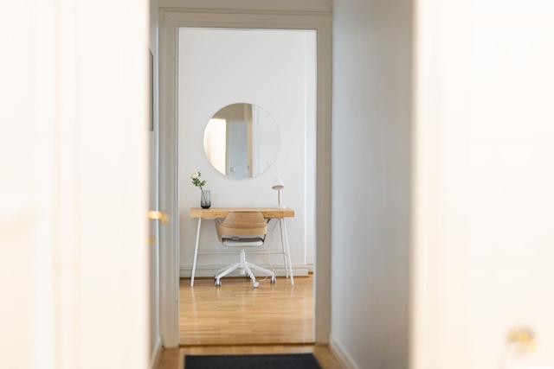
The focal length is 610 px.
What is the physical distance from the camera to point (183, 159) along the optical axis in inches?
259

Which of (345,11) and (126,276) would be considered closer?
(126,276)

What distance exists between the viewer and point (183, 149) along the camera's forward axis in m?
6.57

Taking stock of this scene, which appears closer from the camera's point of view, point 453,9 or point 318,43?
point 453,9

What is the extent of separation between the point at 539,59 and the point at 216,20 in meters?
2.85

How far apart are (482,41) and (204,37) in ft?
18.6

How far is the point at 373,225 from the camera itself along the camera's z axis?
9.43ft

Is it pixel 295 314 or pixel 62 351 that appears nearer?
pixel 62 351

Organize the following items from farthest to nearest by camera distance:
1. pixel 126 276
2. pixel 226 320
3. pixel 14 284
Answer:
pixel 226 320
pixel 126 276
pixel 14 284

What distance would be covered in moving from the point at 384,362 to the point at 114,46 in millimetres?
2006

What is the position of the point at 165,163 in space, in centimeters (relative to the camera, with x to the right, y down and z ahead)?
(-70, -13, 385)

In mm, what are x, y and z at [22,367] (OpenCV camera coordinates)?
(-429, 309, 1034)

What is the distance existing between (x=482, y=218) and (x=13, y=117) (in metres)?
0.91

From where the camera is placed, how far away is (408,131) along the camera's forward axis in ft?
7.83

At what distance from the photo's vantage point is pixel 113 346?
45.9 inches

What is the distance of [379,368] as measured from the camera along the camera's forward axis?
109 inches

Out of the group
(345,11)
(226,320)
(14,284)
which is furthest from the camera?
(226,320)

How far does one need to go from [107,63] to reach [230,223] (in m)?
4.82

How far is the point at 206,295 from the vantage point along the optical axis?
5766mm

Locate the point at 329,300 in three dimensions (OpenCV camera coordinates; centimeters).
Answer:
(34, 75, 396)

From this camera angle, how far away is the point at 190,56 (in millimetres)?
6629

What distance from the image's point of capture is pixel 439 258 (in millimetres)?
1249

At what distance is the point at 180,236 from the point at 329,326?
291 centimetres
